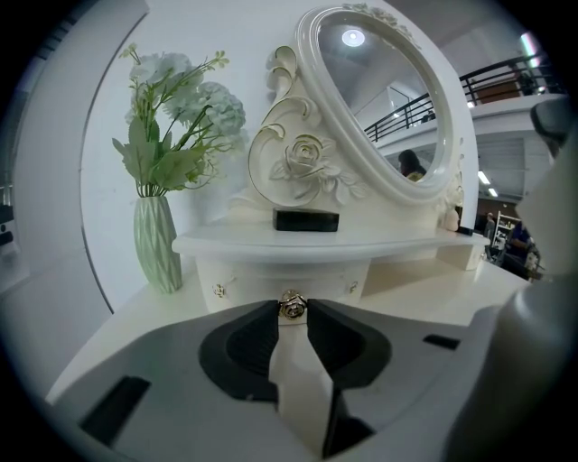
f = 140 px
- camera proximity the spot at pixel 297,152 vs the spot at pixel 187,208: the spot at pixel 297,152
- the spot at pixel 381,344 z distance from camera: 3.8 centimetres
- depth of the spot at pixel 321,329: 7.6 centimetres
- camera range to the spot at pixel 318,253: 9.2 centimetres
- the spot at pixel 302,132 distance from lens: 18.6 centimetres
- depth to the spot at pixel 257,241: 9.7 centimetres
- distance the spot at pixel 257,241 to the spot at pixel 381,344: 9.2 centimetres
